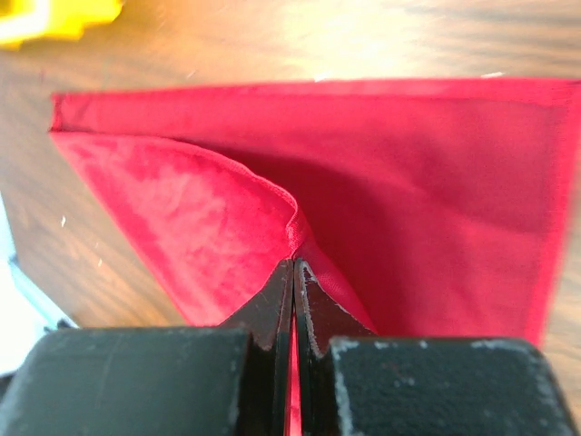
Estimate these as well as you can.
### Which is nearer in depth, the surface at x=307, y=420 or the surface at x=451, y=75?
When the surface at x=307, y=420 and the surface at x=451, y=75 are compared by distance to the camera, the closer is the surface at x=307, y=420.

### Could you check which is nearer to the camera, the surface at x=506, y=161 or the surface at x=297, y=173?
Looking at the surface at x=506, y=161 and the surface at x=297, y=173, the camera sits closer to the surface at x=506, y=161.

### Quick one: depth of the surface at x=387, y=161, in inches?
The camera's distance to the surface at x=387, y=161 comes out to 8 in.

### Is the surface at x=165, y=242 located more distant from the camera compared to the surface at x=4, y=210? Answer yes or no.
No.

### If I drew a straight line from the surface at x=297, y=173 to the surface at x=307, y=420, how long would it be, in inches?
Measured point to point, the surface at x=297, y=173 and the surface at x=307, y=420 are 7 in apart.

